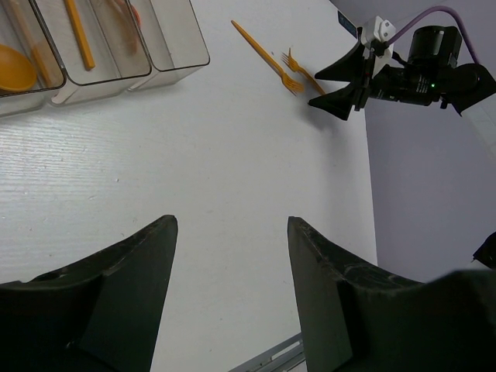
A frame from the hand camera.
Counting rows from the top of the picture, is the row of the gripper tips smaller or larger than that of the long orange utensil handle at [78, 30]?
Larger
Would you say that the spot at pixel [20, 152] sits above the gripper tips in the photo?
Yes
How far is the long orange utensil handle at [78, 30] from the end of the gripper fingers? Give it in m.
Approx. 0.270 m
